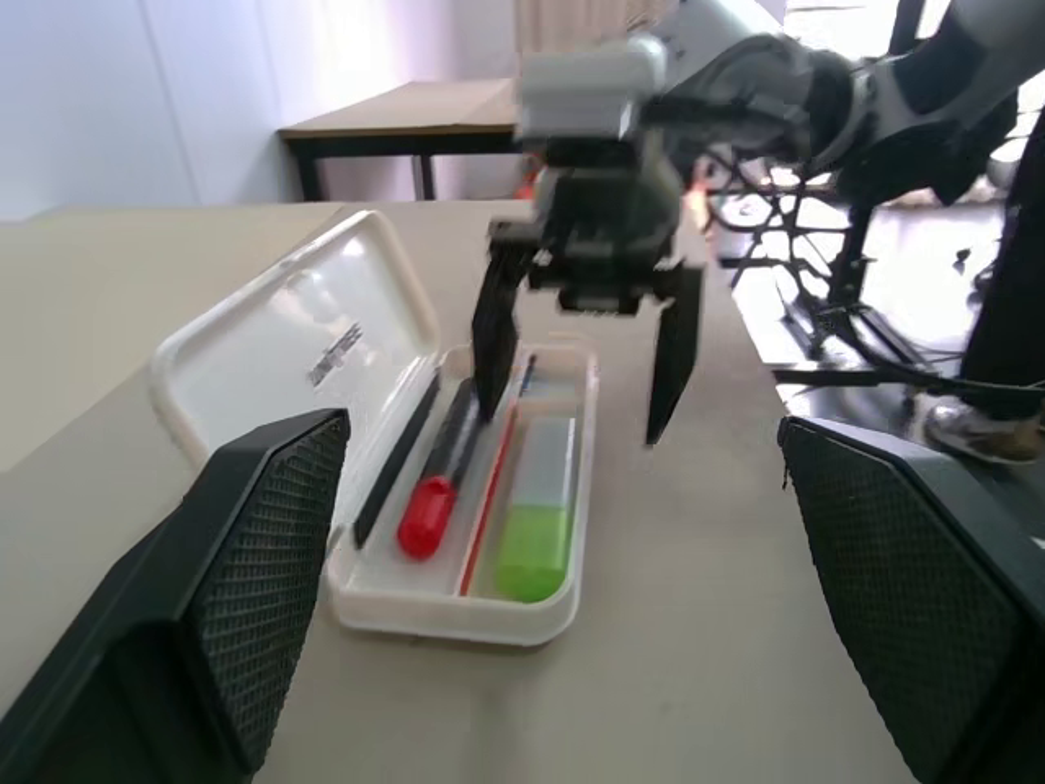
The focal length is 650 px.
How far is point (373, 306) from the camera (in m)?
0.312
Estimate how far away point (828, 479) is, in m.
0.088
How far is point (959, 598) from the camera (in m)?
0.063
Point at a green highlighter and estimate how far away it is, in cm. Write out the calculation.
Position in the image: (534, 539)
Edge pixels: (510, 503), (571, 514)
Span in pixels = √((571 − 510)² + (514 − 503)²) = 62 px
Actual span ≈ 2.3 cm
Distance = focal length × actual span ÷ span in pixels = 650 × 2.3 ÷ 62 = 24.1 cm
